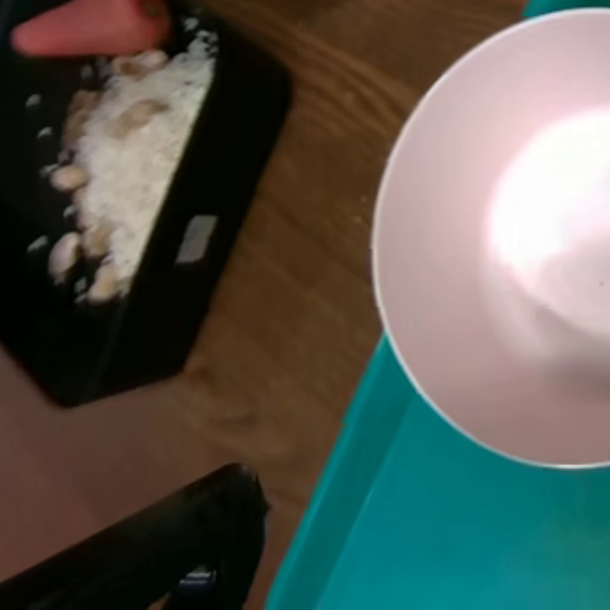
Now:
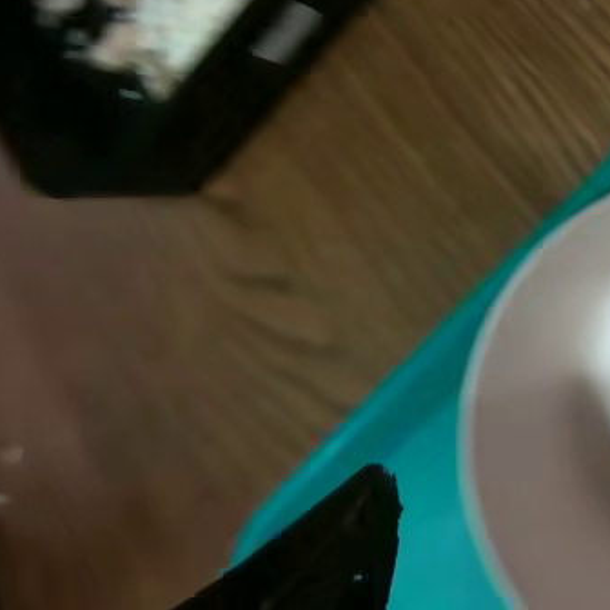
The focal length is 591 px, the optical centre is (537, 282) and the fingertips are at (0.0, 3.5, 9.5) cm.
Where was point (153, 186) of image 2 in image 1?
[139, 377]
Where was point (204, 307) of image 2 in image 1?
[203, 455]
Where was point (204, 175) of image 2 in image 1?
[183, 358]
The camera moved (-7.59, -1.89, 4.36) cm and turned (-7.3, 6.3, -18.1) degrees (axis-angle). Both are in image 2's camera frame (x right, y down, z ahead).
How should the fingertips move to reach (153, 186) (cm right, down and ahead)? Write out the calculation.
Same point in image 1: (139, 377)
Lens distortion: small
Without the rotation = (139, 377) rotated by (7.3, -6.3, 18.1) degrees = (38, 157)
Shift in x = 38 - 153 = -115 px
Pixels from centre = 38 - 537 = -499 px
Depth = (focal length * move right - pixels from centre * move ahead) / shift = (591 * (-7.59) - (-499) * 4.36) / (-115) = (-4485.69 - (-2175.64)) / (-115) = -2310.05 / (-115) = 20.1 cm
Right of the camera = (x - centre x) * depth / focal length = (153 - 537) * 20.1 / 591 = -13.1 cm
Down from the camera = (y - centre y) * depth / focal length = (186 - 282) * 20.1 / 591 = -3.3 cm
From the fingertips = (right, down, depth) - fingertips = (-13.1, -3.3, 20.1) - (0.0, 3.5, 9.5) = (-13.1, -6.8, 10.6) cm
Is that point where the fingertips would close? no
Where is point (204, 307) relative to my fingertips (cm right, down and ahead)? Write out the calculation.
Same point in image 1: (203, 455)
Lens distortion: small
Without the rotation = (203, 455) rotated by (7.3, -6.3, 18.1) degrees = (91, 259)
Shift in x = 91 - 204 = -113 px
Pixels from centre = 91 - 537 = -446 px
Depth = (focal length * move right - pixels from centre * move ahead) / shift = (591 * (-7.59) - (-446) * 4.36) / (-113) = (-4485.69 - (-1944.56)) / (-113) = -2541.13 / (-113) = 22.5 cm
Right of the camera: about -12.8 cm
Down from the camera: about 1.0 cm
From the fingertips = (right, down, depth) - fingertips = (-12.8, 1.0, 22.5) - (0.0, 3.5, 9.5) = (-12.8, -2.5, 13.0) cm
Is that point where the fingertips would close? no
